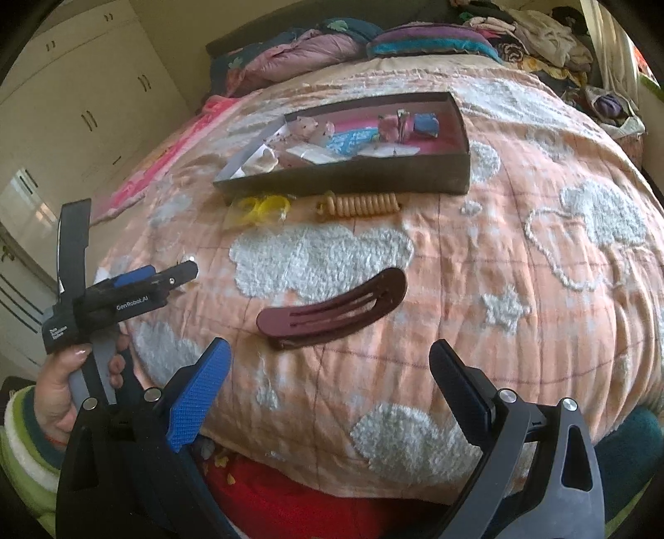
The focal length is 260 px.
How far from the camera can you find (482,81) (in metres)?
0.413

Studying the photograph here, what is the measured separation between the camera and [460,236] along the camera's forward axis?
18.2 cm

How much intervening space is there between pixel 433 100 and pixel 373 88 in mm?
269

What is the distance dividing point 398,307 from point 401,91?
0.513 m

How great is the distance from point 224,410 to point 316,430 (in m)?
0.093

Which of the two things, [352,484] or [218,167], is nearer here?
[352,484]

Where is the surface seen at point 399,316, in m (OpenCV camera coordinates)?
(0.046, 0.030, 0.164)

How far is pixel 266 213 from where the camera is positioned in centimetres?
25.1

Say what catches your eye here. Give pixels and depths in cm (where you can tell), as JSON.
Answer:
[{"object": "dark maroon snap clip", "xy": [332, 309], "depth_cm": 17.8}, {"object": "tan spiral hair tie", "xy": [359, 205]}, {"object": "quilt", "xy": [540, 290], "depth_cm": 13.3}, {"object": "grey tray", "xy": [415, 174], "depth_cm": 20.4}]

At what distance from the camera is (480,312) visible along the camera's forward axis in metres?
0.144

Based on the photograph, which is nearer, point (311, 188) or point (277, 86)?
point (311, 188)

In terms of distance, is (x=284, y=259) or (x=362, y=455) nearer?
(x=362, y=455)

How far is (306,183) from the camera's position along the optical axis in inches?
9.80

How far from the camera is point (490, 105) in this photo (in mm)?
313

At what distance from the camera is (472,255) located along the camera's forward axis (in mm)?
169

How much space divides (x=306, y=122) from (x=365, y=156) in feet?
0.416

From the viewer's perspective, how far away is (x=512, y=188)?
18.8cm

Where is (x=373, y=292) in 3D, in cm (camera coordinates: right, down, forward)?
(2.8, 1.3, 16.6)
